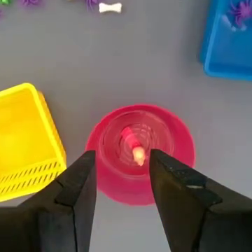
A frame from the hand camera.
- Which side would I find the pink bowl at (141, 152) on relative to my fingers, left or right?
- Right
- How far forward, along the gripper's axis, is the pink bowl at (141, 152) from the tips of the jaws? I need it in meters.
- Approximately 0.151 meters
